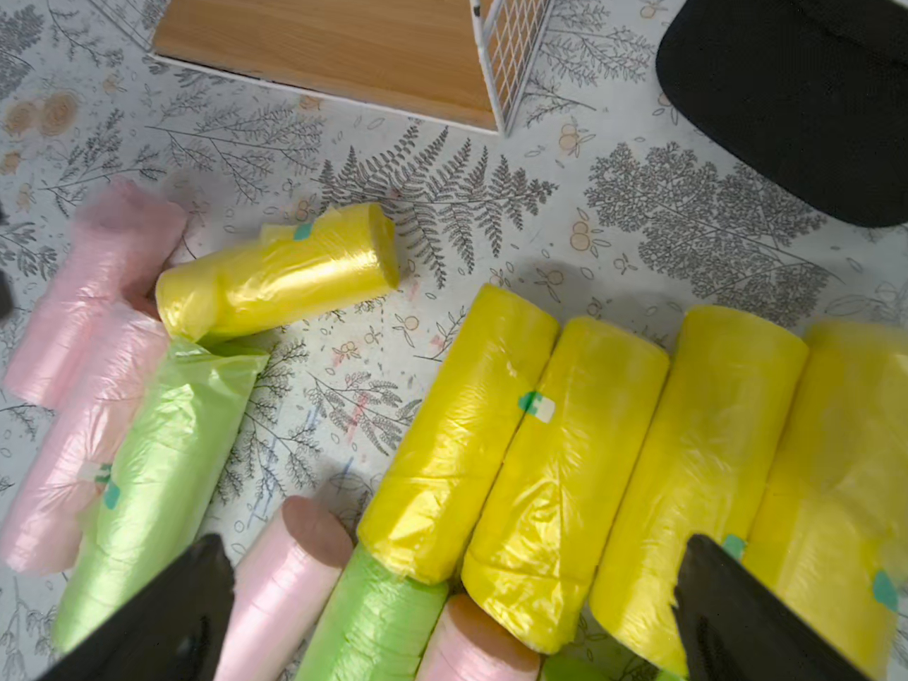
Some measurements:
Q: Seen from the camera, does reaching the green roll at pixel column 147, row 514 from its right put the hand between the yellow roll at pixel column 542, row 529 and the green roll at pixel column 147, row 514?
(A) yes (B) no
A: A
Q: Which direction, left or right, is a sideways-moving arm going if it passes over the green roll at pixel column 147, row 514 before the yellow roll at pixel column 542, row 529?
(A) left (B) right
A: B
